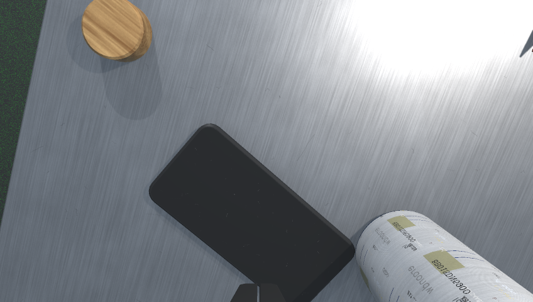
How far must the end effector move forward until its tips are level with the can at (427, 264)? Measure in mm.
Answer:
53 mm.
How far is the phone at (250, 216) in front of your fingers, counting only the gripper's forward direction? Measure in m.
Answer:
Something like 0.12 m.
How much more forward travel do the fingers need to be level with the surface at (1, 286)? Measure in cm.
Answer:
That'd be 13 cm.
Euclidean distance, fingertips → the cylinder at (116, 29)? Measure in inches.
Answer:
Around 7 in to the cylinder at (116, 29).
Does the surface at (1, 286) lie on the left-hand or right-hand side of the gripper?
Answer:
Left!
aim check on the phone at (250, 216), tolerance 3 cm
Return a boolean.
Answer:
true
